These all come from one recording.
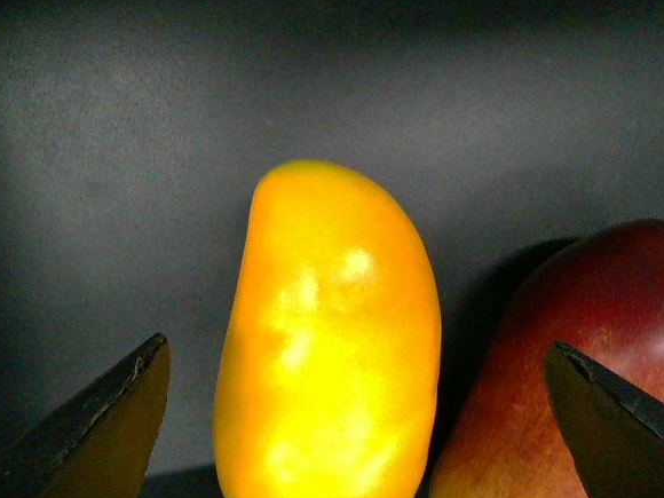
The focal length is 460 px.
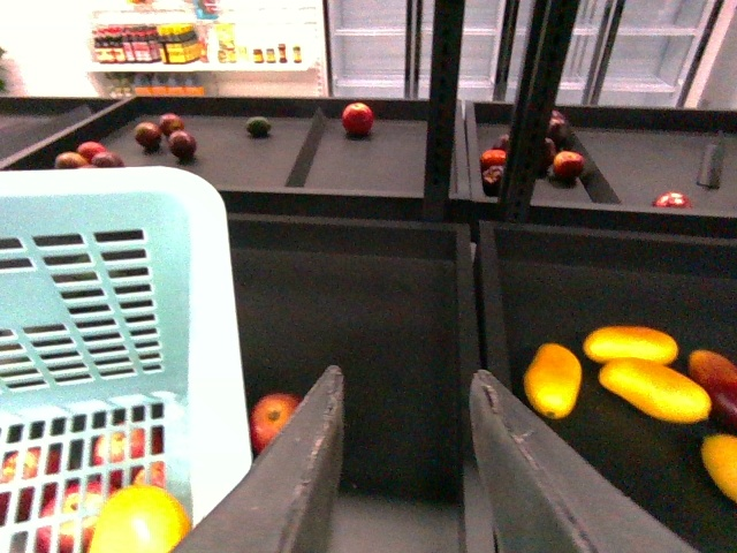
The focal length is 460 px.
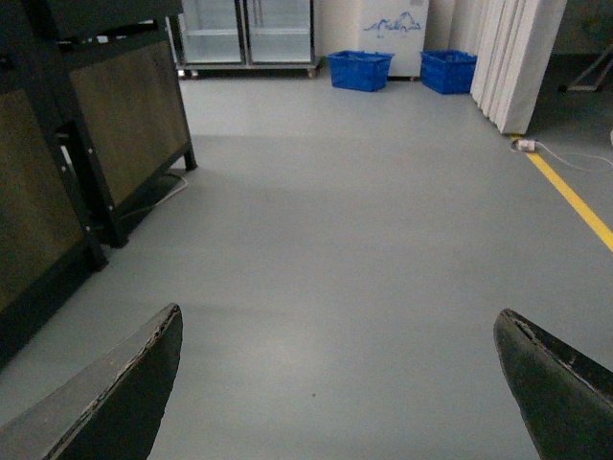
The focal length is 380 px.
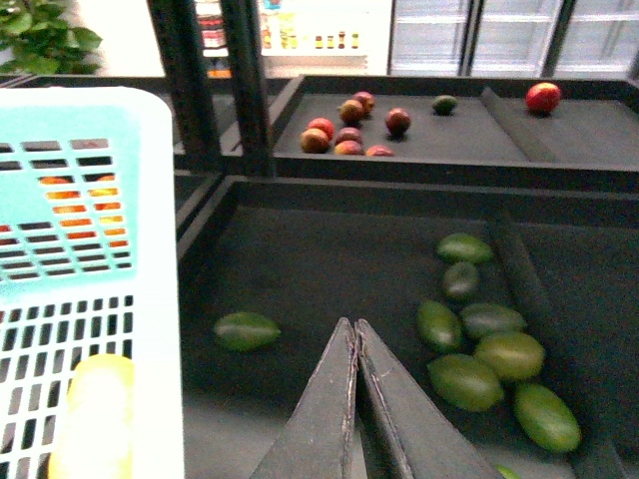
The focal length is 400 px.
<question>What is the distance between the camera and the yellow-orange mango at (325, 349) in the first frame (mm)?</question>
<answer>Around 104 mm</answer>
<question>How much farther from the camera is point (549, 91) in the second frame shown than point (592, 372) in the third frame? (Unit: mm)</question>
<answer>649 mm</answer>
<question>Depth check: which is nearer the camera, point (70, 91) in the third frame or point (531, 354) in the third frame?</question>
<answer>Point (531, 354) in the third frame</answer>
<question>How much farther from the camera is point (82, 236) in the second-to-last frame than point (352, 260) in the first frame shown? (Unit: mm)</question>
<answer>992 mm</answer>
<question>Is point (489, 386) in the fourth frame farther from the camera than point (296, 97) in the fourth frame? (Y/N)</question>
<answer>N</answer>
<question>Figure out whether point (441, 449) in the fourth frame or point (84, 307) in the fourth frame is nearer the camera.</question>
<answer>Point (441, 449) in the fourth frame</answer>
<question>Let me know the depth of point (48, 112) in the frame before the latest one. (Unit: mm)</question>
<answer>Around 957 mm</answer>
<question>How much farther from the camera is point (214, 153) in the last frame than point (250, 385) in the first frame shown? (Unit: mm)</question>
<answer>826 mm</answer>
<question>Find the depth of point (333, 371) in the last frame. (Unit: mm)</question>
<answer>Around 78 mm</answer>
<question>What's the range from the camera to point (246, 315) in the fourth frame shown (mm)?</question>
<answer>Around 577 mm</answer>
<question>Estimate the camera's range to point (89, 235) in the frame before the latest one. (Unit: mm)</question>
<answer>Around 1120 mm</answer>
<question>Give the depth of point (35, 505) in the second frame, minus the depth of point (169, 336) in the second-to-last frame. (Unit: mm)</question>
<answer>221 mm</answer>
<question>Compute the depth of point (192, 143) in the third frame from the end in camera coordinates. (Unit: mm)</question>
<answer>Around 1276 mm</answer>
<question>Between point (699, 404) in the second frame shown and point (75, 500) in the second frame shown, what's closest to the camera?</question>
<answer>Point (75, 500) in the second frame shown</answer>
